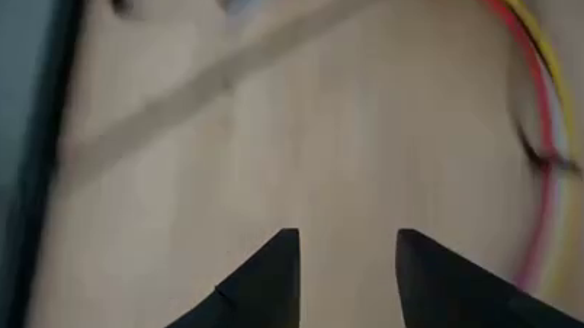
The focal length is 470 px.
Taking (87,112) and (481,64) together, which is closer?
(481,64)

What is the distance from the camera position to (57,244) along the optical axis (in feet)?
1.167

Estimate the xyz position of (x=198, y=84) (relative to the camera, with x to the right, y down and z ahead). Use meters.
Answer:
(-0.063, -0.053, 0.321)

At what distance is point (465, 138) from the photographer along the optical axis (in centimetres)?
22.5

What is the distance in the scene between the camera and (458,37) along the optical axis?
0.781 ft

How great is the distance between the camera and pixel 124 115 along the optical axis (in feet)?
1.153

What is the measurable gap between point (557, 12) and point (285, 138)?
6.03 inches

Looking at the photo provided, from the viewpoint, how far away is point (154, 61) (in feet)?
1.141

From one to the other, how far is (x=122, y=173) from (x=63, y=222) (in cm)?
6.7

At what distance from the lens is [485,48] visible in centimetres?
23.0

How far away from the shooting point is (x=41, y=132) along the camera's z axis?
14.68 inches

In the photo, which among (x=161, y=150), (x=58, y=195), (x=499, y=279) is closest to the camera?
(x=499, y=279)

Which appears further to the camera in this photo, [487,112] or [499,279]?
[487,112]

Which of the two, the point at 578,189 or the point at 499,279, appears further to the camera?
the point at 578,189

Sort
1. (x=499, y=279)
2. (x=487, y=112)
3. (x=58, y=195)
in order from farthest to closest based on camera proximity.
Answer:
1. (x=58, y=195)
2. (x=487, y=112)
3. (x=499, y=279)

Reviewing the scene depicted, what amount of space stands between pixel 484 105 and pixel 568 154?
4.4cm

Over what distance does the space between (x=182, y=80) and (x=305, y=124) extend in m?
0.107

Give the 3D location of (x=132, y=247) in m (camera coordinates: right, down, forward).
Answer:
(-0.105, 0.056, 0.316)

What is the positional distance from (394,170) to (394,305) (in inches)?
2.62

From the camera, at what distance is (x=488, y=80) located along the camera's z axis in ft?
0.741

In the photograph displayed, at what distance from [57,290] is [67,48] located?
0.631ft

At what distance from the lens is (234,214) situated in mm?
282

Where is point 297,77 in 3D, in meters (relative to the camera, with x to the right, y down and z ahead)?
(0.003, -0.051, 0.282)
